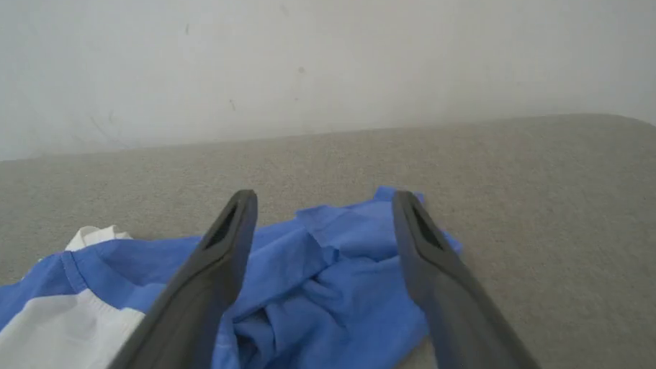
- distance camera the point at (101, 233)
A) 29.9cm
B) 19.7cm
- A)
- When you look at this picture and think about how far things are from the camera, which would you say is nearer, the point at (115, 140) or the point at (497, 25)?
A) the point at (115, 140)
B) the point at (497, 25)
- B)
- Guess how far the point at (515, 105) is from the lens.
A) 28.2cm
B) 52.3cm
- B)
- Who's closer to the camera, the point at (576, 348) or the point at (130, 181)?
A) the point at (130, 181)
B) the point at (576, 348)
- B)
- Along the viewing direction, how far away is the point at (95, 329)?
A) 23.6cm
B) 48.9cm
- A)
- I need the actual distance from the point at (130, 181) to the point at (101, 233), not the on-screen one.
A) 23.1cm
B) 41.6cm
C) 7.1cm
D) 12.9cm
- D)
